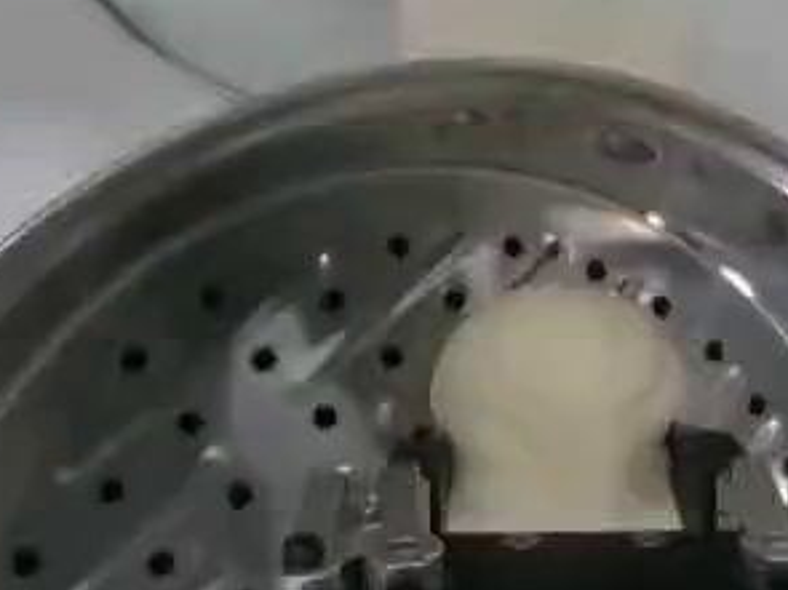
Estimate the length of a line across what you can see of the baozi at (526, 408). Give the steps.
Physical size ≈ 6.2 cm
Edges: (431, 408), (679, 408)
Size in the image = 679 - 431 = 248 px
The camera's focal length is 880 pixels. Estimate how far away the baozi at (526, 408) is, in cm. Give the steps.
Depth = focal length × physical size / size in the image = 880 × 6.2 / 248 = 22.0 cm
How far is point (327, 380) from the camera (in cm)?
24.2
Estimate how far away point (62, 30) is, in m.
0.387
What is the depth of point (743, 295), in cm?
27.0
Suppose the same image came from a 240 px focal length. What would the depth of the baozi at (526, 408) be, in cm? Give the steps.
Depth = focal length × physical size / size in the image = 240 × 6.2 / 248 = 6.0 cm
